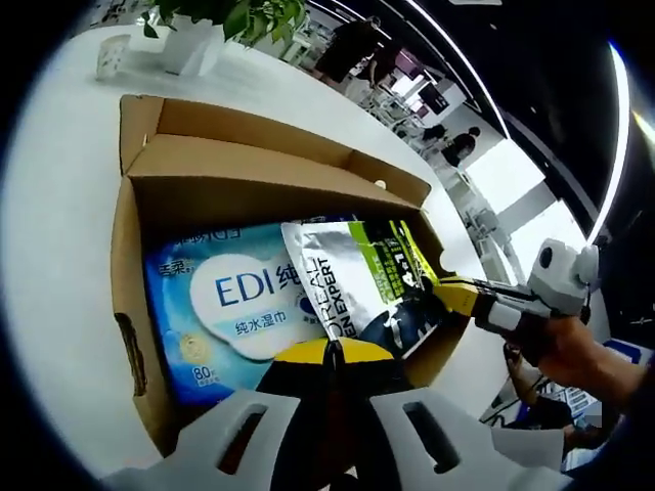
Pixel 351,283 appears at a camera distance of 14.7 centimeters.
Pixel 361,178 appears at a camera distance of 32.1 centimeters.
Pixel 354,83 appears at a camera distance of 214.5 centimeters.
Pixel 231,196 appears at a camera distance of 11.2 centimeters.
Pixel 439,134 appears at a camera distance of 260.7 centimeters.
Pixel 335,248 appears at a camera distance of 15.6 centimeters.
